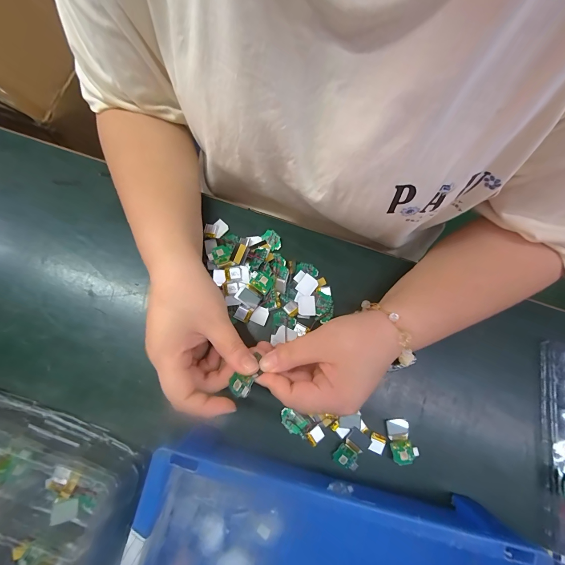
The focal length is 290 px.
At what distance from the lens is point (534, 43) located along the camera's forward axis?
145 mm

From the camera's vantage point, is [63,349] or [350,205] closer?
[350,205]

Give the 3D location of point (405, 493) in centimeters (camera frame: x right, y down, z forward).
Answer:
(11.9, 20.3, 27.5)

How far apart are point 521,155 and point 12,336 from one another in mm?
490

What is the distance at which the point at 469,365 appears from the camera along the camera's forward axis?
0.310m

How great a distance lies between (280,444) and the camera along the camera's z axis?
0.951 ft

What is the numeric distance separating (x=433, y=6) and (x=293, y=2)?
0.259 feet

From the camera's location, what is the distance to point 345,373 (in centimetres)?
21.8

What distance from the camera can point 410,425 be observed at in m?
0.289

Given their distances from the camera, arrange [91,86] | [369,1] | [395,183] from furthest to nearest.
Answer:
[91,86]
[395,183]
[369,1]

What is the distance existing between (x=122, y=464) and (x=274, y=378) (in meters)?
0.153

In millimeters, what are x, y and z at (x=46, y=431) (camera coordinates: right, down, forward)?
(-206, 129, 249)

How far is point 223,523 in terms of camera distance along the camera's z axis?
0.257m

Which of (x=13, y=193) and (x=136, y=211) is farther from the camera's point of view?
(x=13, y=193)

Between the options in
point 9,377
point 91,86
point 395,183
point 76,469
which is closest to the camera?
point 395,183

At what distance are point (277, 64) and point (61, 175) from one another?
0.317 meters

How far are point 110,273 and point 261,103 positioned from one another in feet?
0.816

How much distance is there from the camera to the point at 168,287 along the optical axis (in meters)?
0.232

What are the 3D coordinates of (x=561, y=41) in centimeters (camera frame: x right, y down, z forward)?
(13.6, -11.8, 14.0)

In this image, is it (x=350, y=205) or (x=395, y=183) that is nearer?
(x=395, y=183)

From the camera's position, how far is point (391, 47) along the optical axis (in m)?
0.172

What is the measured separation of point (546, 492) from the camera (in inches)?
10.83

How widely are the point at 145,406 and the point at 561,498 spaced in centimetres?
41.2
